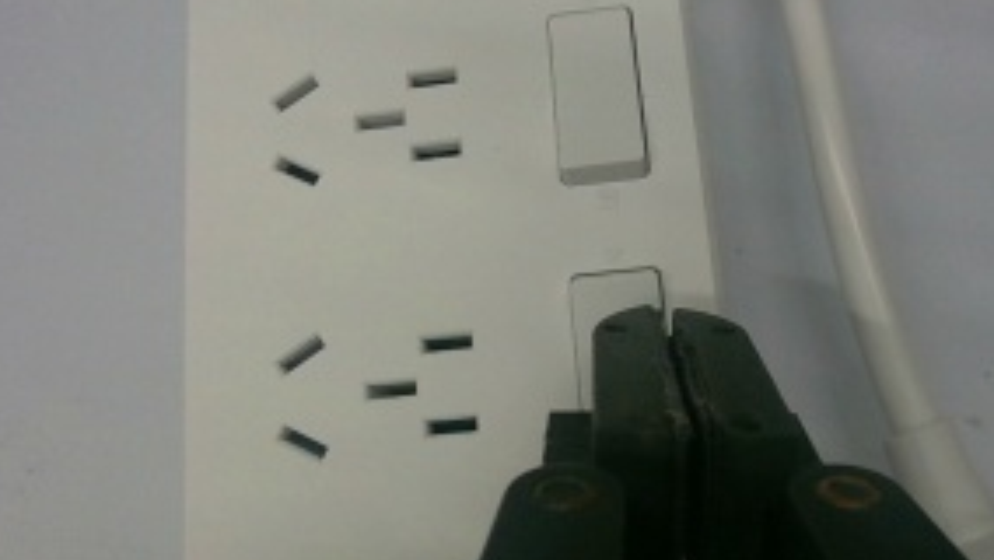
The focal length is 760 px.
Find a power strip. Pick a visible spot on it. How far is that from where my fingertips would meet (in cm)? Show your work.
Where the fingertips would meet: at (657, 372), depth: about 11.2 cm
Power strip: at (446, 201), depth: about 12.0 cm
Forward = object depth - fingertip depth = 12.0 - 11.2 = 0.8 cm
Right of the fingertips: about -3.3 cm
Down from the fingertips: about -2.6 cm
Total distance = sqrt(forward^2 + right^2 + down^2) = sqrt(0.8^2 + (-3.3)^2 + (-2.6)^2) = 4.3 cm
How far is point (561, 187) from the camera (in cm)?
11.8
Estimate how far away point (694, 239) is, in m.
0.12
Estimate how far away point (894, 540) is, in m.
0.06
